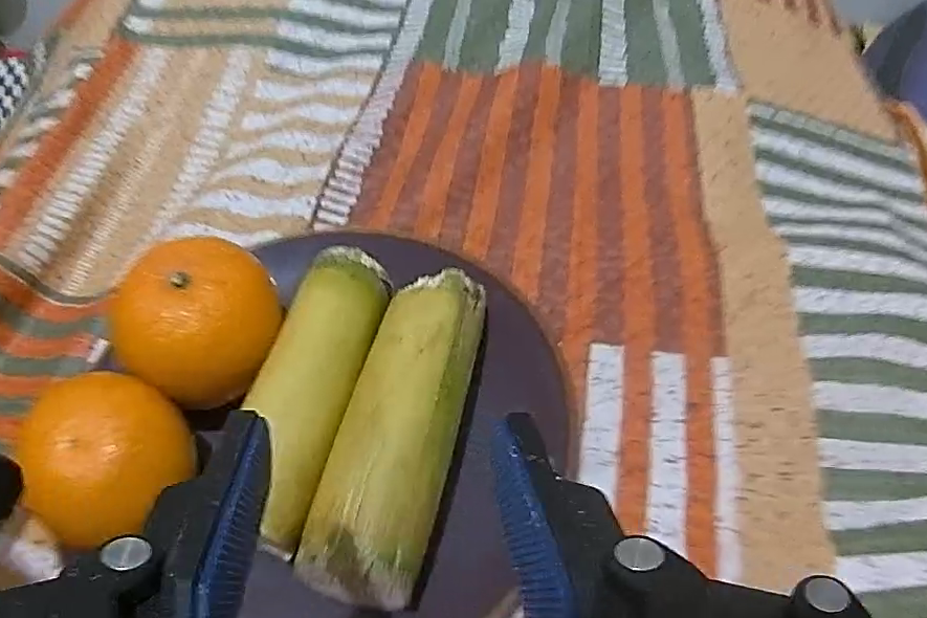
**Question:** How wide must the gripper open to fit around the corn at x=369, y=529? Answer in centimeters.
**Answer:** 3.6

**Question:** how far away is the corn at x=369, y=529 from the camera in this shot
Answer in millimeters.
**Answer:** 169

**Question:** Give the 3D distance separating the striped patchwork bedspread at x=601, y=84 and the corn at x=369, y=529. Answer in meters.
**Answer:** 0.279

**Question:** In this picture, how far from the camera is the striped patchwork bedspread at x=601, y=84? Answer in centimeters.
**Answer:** 34.0

